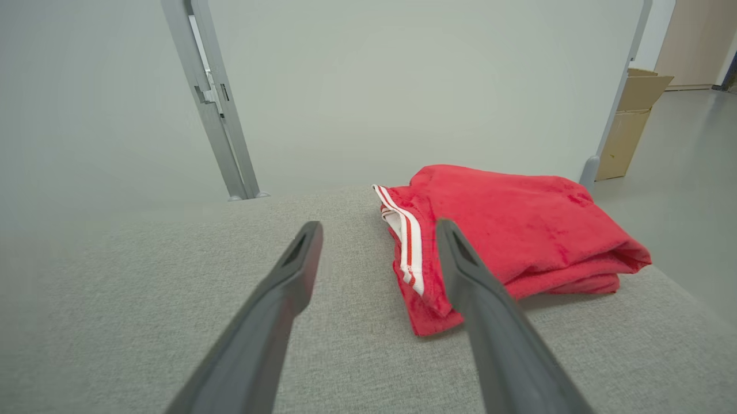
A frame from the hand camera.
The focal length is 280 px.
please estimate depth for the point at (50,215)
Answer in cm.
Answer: It's 67.3 cm away.
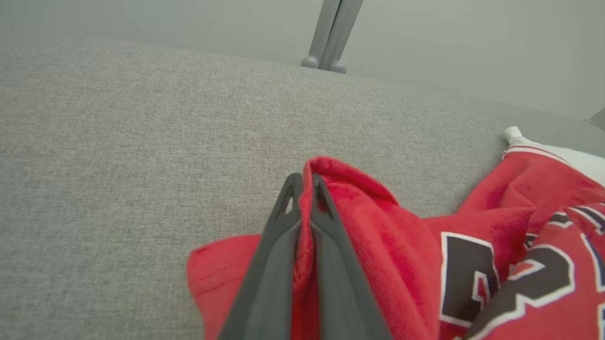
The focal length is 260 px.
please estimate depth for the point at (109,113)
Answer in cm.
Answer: It's 16.4 cm away.
